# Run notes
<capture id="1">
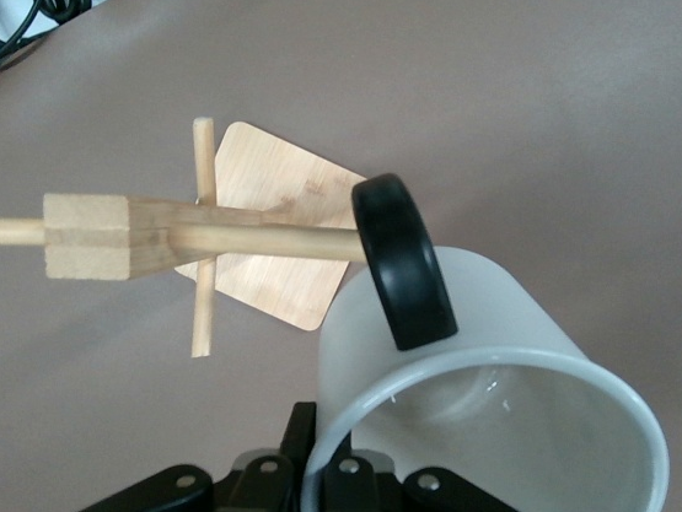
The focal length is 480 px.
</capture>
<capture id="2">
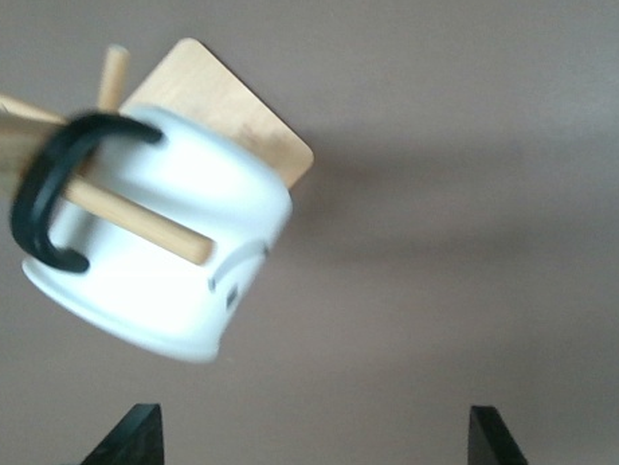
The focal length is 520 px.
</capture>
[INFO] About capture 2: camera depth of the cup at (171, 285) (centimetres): 21.2
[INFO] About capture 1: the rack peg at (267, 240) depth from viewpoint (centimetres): 15.8
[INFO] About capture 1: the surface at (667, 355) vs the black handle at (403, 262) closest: black handle at (403, 262)
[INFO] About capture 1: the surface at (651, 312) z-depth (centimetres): 47.3
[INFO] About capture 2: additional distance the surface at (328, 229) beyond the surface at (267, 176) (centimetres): 26.6
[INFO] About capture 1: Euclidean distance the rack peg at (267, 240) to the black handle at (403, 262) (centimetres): 5.9
